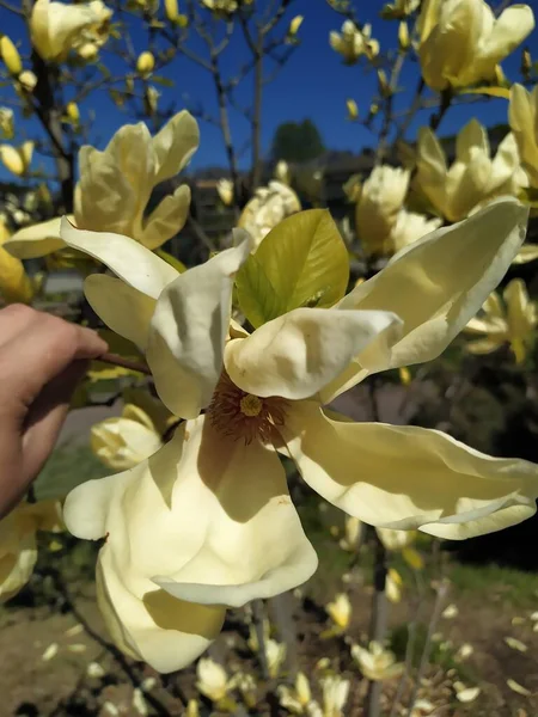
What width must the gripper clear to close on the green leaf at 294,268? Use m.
Around 0.041 metres
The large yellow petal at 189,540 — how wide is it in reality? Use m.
Around 0.055 metres
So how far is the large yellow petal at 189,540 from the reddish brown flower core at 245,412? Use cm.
Around 5.2 centimetres
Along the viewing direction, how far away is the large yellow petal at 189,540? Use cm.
Around 31.6 centimetres
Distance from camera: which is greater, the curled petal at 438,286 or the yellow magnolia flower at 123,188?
The yellow magnolia flower
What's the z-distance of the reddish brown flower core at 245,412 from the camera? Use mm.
Around 347 millimetres
